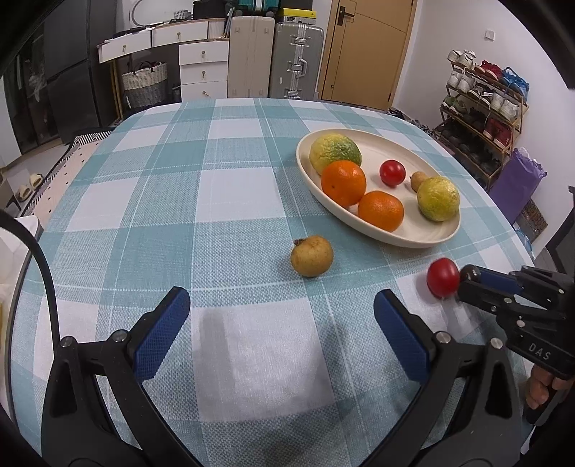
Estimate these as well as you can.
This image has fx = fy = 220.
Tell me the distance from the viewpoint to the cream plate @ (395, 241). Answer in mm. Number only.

193

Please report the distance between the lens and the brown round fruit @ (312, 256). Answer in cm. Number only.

16.9

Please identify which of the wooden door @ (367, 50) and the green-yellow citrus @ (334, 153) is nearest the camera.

green-yellow citrus

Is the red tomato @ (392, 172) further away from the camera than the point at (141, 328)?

yes

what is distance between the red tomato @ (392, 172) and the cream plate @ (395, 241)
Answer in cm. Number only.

12.9

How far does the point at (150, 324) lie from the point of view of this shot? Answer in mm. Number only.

73

